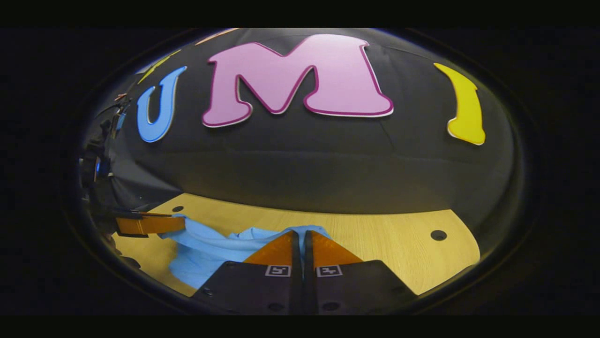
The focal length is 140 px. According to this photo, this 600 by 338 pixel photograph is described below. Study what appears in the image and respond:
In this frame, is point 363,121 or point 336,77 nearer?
point 336,77

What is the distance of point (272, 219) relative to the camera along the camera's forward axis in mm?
403

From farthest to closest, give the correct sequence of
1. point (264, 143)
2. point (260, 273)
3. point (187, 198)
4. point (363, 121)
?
point (187, 198), point (264, 143), point (363, 121), point (260, 273)

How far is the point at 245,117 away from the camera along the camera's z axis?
0.840ft

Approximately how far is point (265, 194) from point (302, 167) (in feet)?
0.494

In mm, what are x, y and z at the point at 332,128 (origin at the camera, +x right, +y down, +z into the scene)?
(59, -109, 246)

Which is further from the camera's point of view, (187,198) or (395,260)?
(187,198)

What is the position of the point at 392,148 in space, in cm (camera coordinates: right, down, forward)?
(19.0, -7.6, 23.9)

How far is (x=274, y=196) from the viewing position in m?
0.387

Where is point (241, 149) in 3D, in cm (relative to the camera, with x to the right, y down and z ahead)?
(-13.9, -8.2, 30.9)

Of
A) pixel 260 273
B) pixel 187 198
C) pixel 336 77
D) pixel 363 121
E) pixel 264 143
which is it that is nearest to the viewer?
pixel 260 273

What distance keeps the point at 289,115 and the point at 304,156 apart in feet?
0.331

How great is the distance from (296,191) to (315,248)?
10.17 inches

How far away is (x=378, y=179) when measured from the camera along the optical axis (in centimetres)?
28.9

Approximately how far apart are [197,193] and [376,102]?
2.319 ft

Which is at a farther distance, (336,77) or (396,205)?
(396,205)

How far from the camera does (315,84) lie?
193mm

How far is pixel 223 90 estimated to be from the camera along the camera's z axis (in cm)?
21.0

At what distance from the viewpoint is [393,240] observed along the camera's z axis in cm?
26.5

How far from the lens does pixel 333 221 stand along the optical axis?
14.98 inches

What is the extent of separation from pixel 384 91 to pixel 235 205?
22.68 inches

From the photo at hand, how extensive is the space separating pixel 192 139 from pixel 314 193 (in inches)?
16.22

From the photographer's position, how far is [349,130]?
9.46 inches
